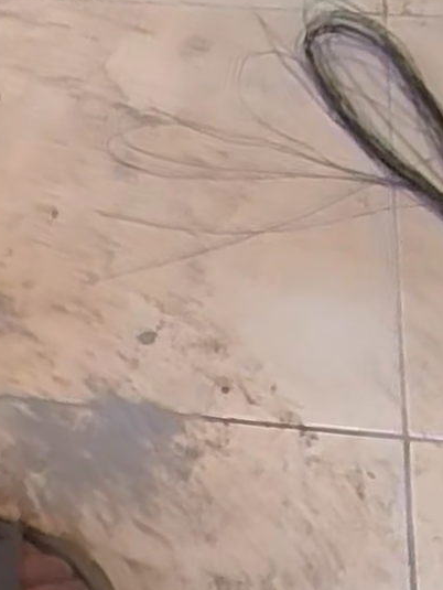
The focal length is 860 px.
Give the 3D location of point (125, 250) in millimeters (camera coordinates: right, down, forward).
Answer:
(-76, -34, 678)

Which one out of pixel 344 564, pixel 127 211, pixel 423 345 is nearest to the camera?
pixel 344 564

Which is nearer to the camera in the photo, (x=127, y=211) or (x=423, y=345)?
(x=423, y=345)

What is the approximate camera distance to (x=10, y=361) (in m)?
0.604

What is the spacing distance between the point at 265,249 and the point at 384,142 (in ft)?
0.553

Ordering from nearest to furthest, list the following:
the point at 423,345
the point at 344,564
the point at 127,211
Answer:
the point at 344,564
the point at 423,345
the point at 127,211

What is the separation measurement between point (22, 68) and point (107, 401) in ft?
1.303

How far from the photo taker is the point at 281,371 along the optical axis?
0.602 meters

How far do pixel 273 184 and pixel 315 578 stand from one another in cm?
33.3

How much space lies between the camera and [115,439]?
567 millimetres

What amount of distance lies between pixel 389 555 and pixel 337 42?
1.700 ft

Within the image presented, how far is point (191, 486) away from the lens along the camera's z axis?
1.780 ft

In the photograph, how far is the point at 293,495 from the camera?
53.9cm

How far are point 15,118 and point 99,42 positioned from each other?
140 millimetres

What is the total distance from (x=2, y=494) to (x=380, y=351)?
0.278m

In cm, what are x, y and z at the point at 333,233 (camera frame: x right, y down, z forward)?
(8.6, -4.7, 68.7)

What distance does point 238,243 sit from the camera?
0.688m

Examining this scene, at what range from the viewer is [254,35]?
0.850 meters

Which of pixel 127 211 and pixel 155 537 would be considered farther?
pixel 127 211

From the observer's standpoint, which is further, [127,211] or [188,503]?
[127,211]

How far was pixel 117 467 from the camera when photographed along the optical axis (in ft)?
1.812

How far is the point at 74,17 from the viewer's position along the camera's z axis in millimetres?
897

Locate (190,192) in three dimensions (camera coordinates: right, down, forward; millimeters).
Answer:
(-27, -83, 718)
